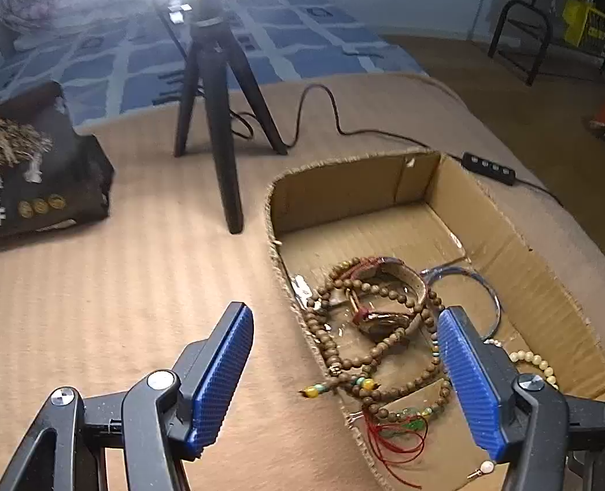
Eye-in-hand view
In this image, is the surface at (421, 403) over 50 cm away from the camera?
No
